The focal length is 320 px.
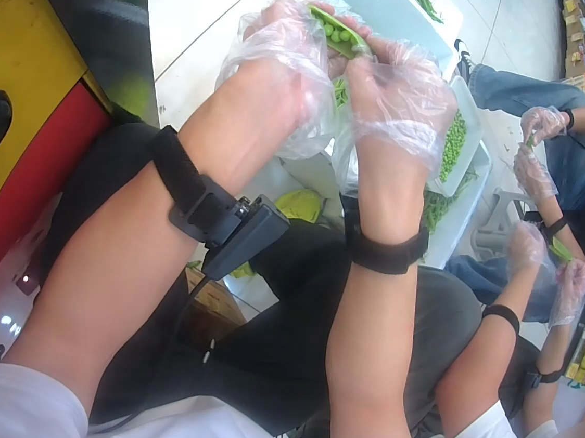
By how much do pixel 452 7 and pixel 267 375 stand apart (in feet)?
4.59

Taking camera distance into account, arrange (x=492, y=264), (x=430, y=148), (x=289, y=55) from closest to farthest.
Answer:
(x=289, y=55) < (x=430, y=148) < (x=492, y=264)

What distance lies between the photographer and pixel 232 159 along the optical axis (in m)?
0.19

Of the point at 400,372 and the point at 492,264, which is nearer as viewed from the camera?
the point at 400,372

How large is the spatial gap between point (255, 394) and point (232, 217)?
9.57 inches

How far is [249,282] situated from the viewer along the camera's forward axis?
826mm

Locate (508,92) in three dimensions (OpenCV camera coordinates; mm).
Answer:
(731, -400, 818)

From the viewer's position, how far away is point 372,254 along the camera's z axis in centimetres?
22.9

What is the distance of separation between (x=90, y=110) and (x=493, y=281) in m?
0.90

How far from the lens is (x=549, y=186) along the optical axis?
0.57 m

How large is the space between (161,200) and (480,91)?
107.9 centimetres

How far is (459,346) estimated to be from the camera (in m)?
0.36

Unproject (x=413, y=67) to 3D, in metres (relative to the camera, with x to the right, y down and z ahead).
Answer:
(0.082, -0.097, 0.181)

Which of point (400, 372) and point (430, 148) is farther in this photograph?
point (400, 372)

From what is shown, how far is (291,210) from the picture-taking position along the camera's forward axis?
2.433 feet

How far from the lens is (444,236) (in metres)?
0.88

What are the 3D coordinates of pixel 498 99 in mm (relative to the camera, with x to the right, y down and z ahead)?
(710, -386, 855)

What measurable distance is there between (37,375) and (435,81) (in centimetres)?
30.5

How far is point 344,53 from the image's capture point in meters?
0.23

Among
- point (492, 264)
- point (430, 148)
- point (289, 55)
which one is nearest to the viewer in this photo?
point (289, 55)

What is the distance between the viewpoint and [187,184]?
179mm

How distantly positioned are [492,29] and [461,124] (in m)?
0.84
